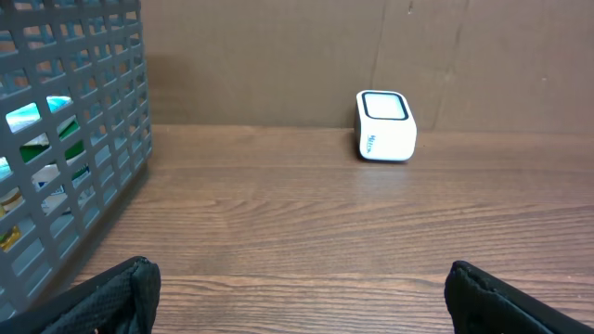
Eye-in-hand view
From where the picture was taken, pixel 57,307 is about 6cm away.
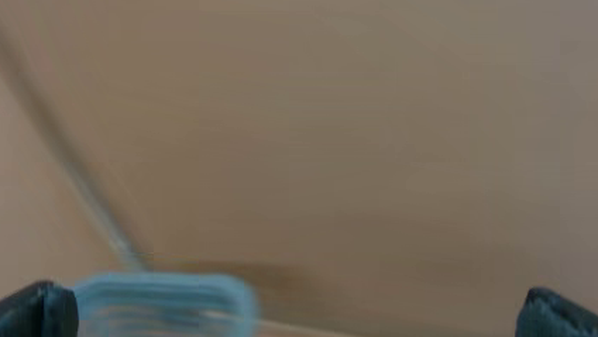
From where the picture was taken, pixel 292,226 is about 67cm away.
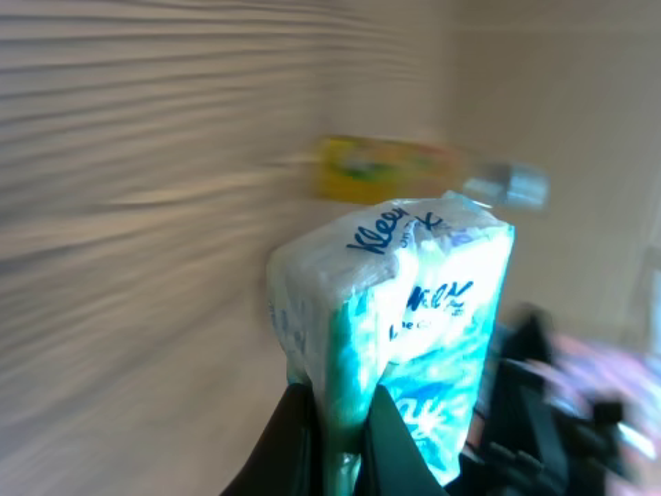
From where the picture was taken, pixel 128,66 is about 18cm away.
